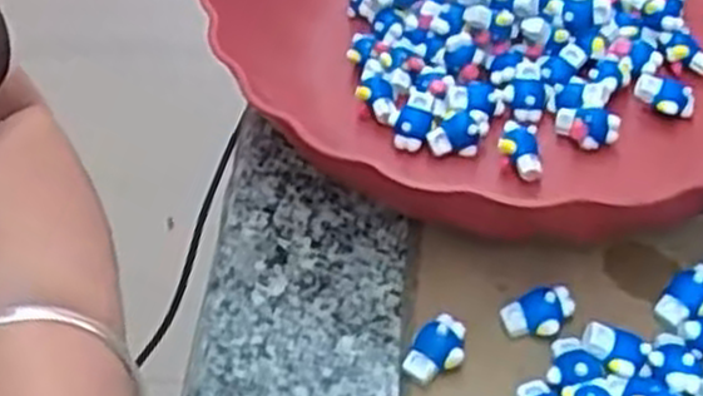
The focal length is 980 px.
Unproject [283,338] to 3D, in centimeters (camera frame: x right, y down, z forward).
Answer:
(-2.2, 4.5, 31.6)

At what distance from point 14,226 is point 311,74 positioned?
155 millimetres

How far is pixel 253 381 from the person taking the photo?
30.7 cm

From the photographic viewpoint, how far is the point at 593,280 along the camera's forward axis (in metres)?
0.320

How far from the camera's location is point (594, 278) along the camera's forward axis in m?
0.320

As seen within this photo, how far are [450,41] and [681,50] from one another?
0.087 m

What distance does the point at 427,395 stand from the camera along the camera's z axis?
298 mm

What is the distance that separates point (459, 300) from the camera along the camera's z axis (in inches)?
12.57

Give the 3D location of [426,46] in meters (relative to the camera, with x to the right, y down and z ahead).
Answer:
(0.030, -0.059, 0.386)

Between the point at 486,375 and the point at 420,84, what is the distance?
0.122 meters

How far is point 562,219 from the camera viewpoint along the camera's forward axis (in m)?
0.288

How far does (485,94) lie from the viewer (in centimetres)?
36.8

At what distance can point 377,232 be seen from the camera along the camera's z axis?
1.129ft

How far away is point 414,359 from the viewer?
11.69 inches

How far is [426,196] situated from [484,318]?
0.049 metres

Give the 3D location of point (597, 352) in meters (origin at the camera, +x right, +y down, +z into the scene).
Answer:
(0.072, 0.045, 0.291)
